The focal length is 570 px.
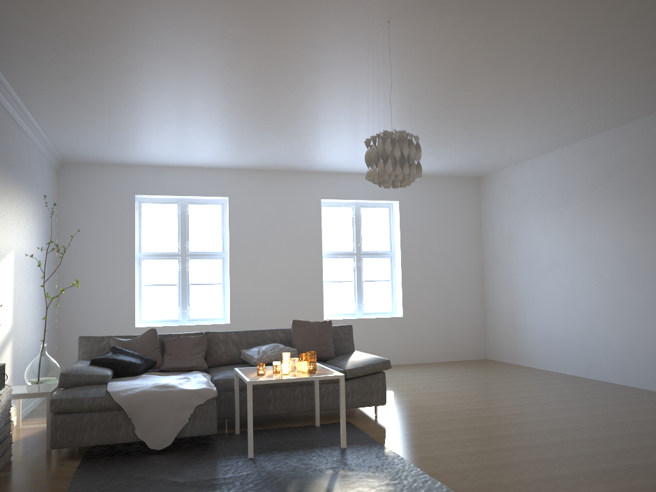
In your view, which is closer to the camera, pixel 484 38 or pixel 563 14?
pixel 563 14

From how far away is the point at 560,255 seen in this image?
7.07 metres

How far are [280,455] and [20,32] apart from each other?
322 cm

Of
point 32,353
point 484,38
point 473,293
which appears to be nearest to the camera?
point 484,38

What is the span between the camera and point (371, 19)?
11.8 ft

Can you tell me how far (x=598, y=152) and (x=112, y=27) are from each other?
5281mm

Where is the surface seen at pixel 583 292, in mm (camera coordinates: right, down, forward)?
(3010, 441, 6680)

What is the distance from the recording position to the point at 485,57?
13.9ft

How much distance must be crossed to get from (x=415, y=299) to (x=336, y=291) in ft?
3.85

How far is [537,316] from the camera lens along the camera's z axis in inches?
295

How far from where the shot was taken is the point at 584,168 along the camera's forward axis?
666 cm

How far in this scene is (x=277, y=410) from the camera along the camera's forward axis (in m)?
4.61

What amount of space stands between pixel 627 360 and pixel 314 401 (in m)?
3.61

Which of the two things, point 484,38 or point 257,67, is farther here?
point 257,67

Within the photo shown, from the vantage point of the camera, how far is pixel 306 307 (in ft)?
26.0

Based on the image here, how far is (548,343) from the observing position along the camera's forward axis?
730 cm

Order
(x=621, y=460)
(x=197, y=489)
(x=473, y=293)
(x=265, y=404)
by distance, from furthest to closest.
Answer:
(x=473, y=293)
(x=265, y=404)
(x=621, y=460)
(x=197, y=489)

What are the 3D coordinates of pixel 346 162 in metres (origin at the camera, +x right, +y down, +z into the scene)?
(0.24, -1.23, 7.53)

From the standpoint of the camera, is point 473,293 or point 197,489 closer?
point 197,489

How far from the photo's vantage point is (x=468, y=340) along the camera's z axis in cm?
860

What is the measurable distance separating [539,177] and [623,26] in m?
3.81

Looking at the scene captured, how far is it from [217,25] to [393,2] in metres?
1.12

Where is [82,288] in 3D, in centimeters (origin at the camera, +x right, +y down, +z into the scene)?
(-308, 42, 713)
